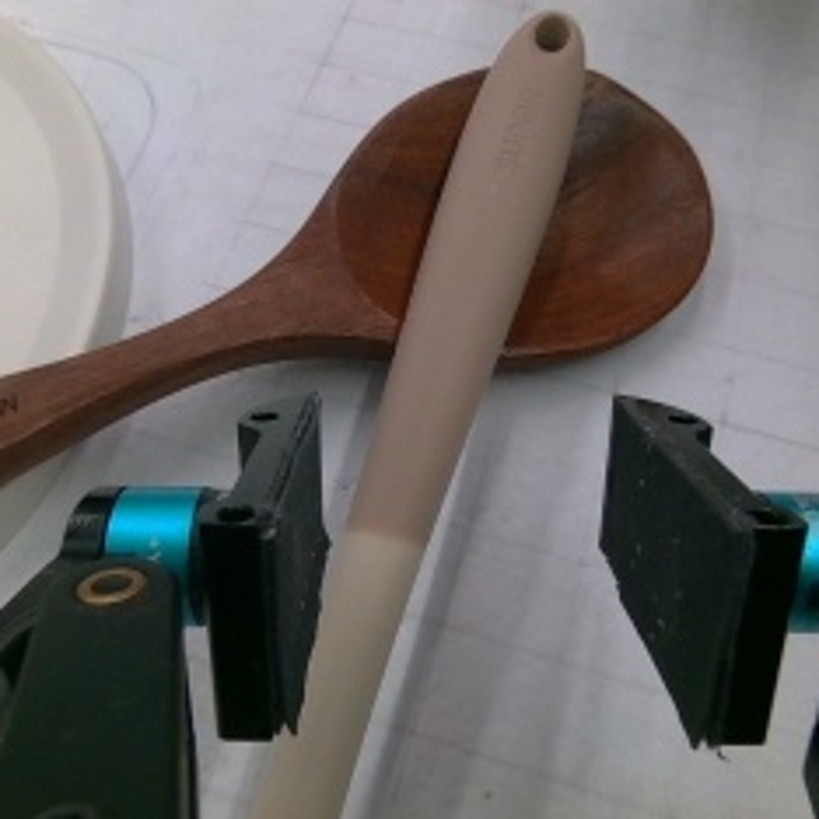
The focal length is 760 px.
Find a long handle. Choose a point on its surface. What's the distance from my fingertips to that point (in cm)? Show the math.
Where the fingertips would meet: at (457, 469), depth ≈ 11.4 cm
Long handle: at (498, 201), depth ≈ 14.7 cm
Ahead = object depth − fingertip depth = 14.7 − 11.4 = 3.3 cm
Right of the fingertips ≈ 1.1 cm
Down from the fingertips ≈ -5.0 cm
Distance = √(ahead² + right² + down²) = √(3.3² + 1.1² + (-5.0)²) = 6.1 cm
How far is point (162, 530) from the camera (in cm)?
7.9
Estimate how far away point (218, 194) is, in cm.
18.8
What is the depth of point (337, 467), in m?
0.158
